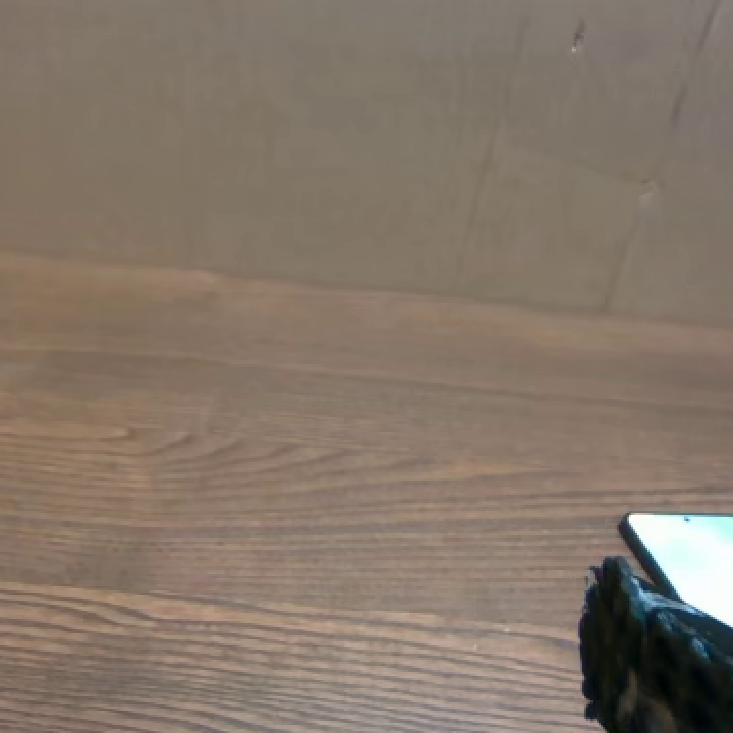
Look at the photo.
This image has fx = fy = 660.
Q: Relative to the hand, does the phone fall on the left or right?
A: right
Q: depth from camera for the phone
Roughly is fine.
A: approx. 341 mm
